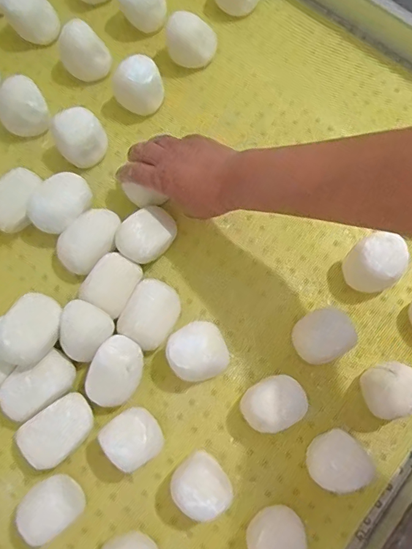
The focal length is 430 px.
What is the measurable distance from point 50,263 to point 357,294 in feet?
1.168

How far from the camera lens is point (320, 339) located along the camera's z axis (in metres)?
0.441

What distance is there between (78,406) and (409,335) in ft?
1.209

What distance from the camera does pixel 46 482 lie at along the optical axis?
402 millimetres

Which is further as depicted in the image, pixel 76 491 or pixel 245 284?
pixel 245 284

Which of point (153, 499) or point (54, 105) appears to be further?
point (54, 105)

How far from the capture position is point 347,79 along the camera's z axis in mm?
574

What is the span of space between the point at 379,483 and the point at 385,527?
0.039 meters

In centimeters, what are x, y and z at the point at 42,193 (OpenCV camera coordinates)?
(-17.9, -8.9, 47.1)

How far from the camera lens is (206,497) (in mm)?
387

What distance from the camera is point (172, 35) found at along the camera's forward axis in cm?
53.2

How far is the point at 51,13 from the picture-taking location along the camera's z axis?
0.563 metres

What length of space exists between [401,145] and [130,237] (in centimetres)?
27.4

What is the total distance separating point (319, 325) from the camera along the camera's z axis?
1.451ft

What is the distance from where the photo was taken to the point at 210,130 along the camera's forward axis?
55.0 centimetres

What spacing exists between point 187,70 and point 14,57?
0.764 feet

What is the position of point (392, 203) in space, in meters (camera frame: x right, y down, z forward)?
(0.133, -0.051, 0.307)

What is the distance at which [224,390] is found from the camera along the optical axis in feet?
1.530

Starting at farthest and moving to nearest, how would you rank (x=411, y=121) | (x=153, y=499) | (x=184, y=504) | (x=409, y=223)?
(x=411, y=121) → (x=153, y=499) → (x=184, y=504) → (x=409, y=223)

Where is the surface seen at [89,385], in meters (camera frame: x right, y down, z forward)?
(-0.116, 0.110, 0.428)

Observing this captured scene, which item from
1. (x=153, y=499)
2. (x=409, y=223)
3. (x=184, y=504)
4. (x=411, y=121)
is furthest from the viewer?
(x=411, y=121)

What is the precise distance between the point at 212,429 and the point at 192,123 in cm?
37.0
